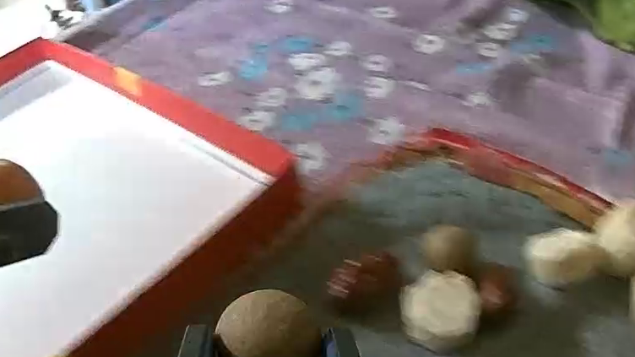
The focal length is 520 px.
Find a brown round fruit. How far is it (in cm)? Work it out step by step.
Location: (264, 329)
Opposite edges: (215, 338), (320, 338)
Span in the image = 320 - 215 = 105 px
Actual span ≈ 2.4 cm
Depth = focal length * actual span / span in the image = 520 * 2.4 / 105 = 11.9 cm
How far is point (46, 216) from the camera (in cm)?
15.7
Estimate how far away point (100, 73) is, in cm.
31.8
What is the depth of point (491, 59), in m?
0.31
